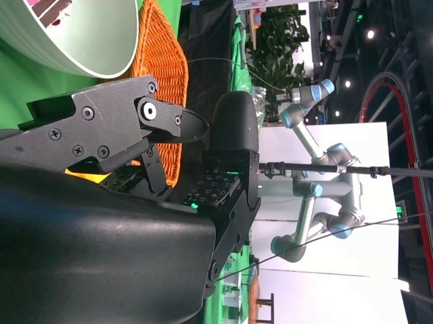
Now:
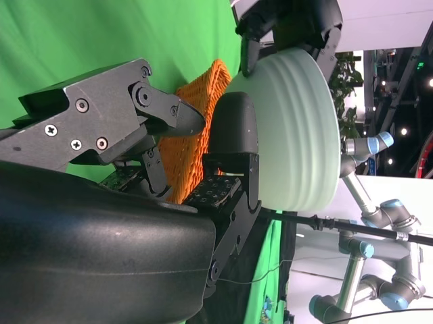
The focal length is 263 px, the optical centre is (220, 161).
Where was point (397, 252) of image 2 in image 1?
[342, 189]
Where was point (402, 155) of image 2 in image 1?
[347, 107]
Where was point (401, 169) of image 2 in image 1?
[347, 119]
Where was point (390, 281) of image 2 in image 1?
[337, 215]
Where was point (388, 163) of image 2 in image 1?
[335, 115]
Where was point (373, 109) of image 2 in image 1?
[320, 64]
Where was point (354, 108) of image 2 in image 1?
[302, 63]
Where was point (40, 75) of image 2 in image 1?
out of view
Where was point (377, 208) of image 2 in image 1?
[324, 153]
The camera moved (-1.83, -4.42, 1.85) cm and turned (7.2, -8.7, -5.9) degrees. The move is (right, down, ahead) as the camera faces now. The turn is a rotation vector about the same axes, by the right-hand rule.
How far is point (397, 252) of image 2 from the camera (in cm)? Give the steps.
Match in image 1: (342, 189)
Lens distortion: small
With the camera's turn undone = (342, 189) rotated by (-7.2, 8.7, 5.9) degrees = (393, 243)
Disparity in y = 243 - 252 = -9 px, too small to triangulate
Depth ~ 133.7 cm
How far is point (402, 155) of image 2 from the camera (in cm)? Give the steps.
Match in image 1: (347, 107)
Lens distortion: small
With the camera's turn undone = (347, 107) rotated by (-7.2, 8.7, 5.9) degrees = (402, 154)
Disparity in y = 154 - 155 = -1 px, too small to triangulate
Depth ~ 448.3 cm
